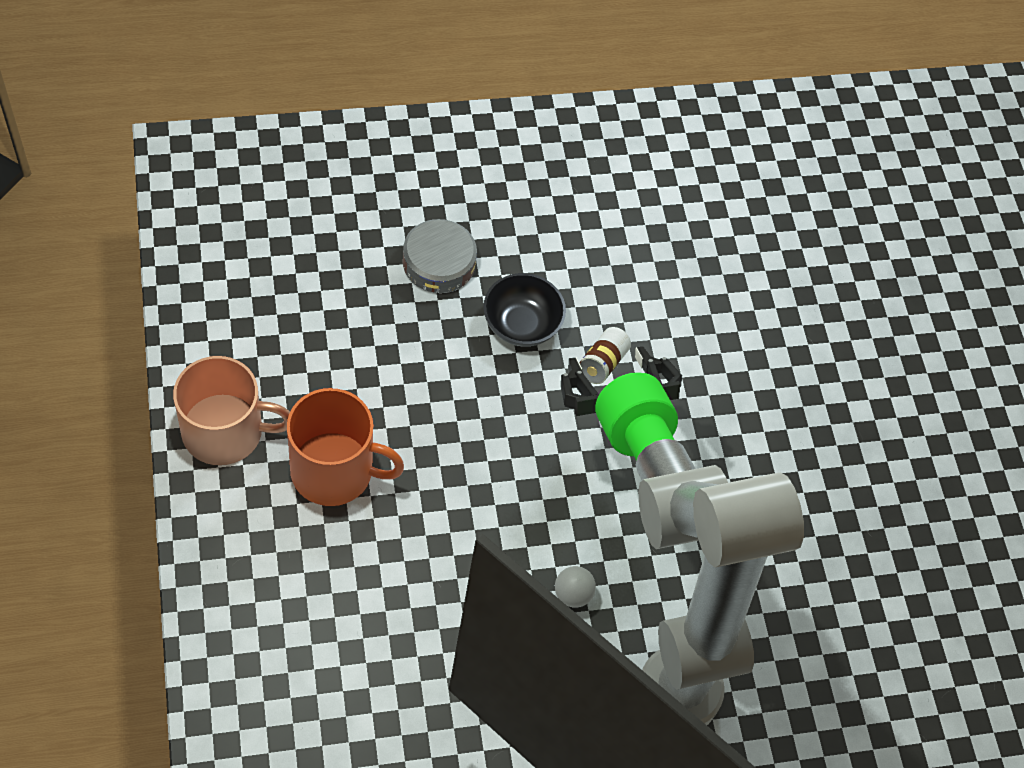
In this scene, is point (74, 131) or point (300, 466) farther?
point (74, 131)

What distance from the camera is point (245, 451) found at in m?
1.681

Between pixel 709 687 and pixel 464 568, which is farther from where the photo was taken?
pixel 464 568

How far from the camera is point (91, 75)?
283.9 centimetres

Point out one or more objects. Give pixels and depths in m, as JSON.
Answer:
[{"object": "can", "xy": [439, 256], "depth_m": 1.798}, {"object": "bowl", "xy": [524, 309], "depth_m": 1.810}]

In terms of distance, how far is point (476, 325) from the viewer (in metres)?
1.799

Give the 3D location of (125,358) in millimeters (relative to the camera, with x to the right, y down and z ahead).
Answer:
(-634, -42, 2570)

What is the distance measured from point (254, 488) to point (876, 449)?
695 millimetres

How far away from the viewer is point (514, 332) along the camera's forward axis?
5.887 feet

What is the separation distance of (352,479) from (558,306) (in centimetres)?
33.2

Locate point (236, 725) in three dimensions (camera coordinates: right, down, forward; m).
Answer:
(-0.273, 0.339, 1.553)

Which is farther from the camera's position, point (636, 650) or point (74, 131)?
point (74, 131)

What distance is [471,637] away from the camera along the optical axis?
1.323 m

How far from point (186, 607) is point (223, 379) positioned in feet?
0.821

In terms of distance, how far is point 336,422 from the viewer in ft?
5.541

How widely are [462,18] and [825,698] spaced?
1753 millimetres

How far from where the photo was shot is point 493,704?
140.8cm

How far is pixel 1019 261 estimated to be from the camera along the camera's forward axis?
75.29 inches
